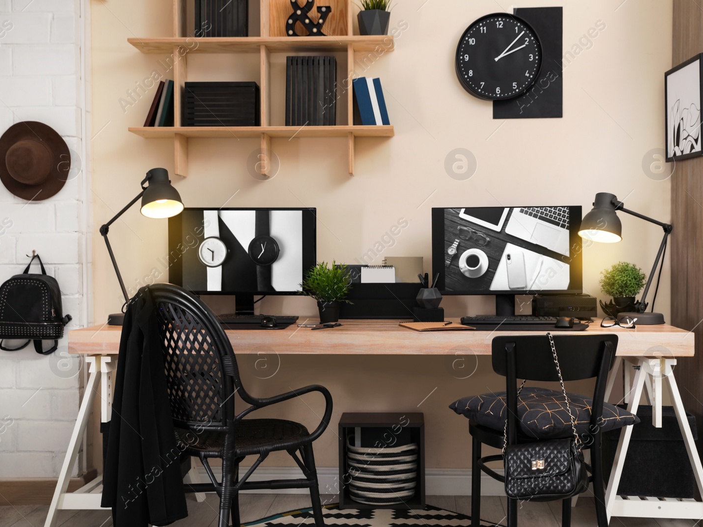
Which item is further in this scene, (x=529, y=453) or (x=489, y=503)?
(x=489, y=503)

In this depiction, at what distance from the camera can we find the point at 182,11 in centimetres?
256

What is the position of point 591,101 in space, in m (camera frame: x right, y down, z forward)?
(1.08, -0.73, 2.51)

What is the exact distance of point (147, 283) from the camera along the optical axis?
2.67m

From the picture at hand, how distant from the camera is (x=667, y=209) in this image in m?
2.49

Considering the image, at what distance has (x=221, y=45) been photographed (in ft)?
8.25

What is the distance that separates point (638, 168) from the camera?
2.50 m

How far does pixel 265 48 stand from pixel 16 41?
1.10 metres

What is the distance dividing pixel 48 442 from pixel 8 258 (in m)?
0.84

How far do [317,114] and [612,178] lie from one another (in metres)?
1.35

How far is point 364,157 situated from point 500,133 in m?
0.63

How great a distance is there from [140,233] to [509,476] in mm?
1940

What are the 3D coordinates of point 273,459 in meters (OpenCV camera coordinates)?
(-0.36, 0.91, 2.62)

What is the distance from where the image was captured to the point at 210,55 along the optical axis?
2624 millimetres

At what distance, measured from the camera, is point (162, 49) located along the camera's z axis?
101 inches

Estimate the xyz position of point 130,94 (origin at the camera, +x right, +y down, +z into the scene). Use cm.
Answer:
(-103, -79, 264)

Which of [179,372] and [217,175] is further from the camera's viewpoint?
[217,175]

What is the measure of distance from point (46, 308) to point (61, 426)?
54 centimetres

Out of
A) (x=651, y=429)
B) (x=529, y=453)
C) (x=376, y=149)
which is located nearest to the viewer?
(x=529, y=453)

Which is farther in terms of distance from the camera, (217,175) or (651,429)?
(217,175)

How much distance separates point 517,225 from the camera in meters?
2.39

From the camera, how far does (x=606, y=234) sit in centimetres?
222

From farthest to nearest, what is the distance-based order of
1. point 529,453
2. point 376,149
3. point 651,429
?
point 376,149
point 651,429
point 529,453
